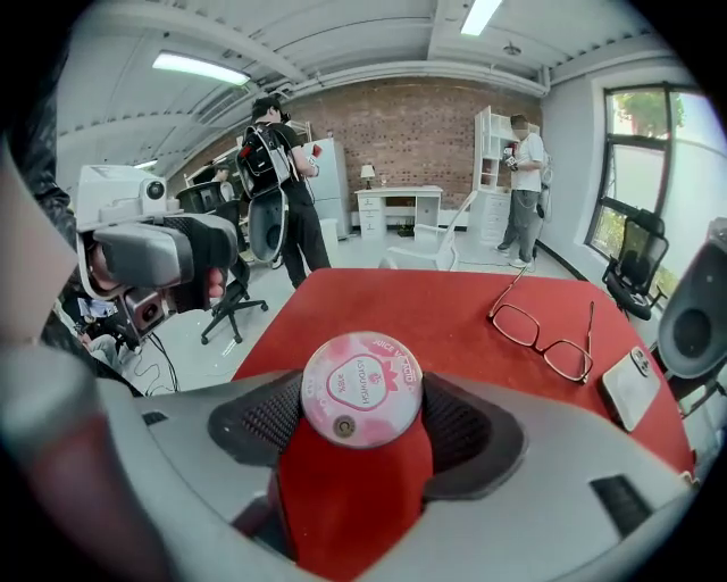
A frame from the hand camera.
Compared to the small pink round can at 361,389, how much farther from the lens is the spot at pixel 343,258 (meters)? 2.15
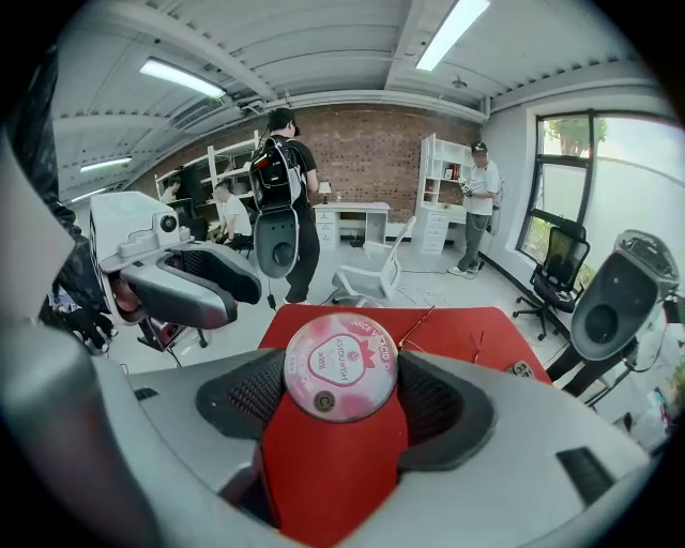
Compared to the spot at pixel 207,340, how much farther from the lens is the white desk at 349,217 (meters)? 1.85
